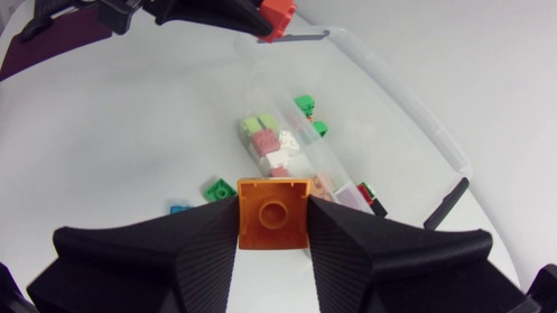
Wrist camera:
I'd like the distance from the camera to the container located at column 410, row 114.
Answer:
30 cm
Report the depth value at the orange brick located at column 272, row 215.
Answer:
10 cm
Which lies at the greater depth: the point at column 362, row 27 or the point at column 108, row 82?
Answer:
the point at column 362, row 27
Does the point at column 272, row 312 or the point at column 207, row 57 sit farther from the camera?
Answer:
the point at column 207, row 57
What is the distance between the camera and the point at column 405, row 79?
Answer:
55 cm
If I'm looking through this camera, how far away is the point at column 484, row 44?
Answer:
35 cm
how far is the container located at column 410, row 114 from the orange brick located at column 272, row 215 in real life
Answer:
27 cm
The point at column 362, row 27 is how far from the point at column 108, row 82?
Answer:
62 cm
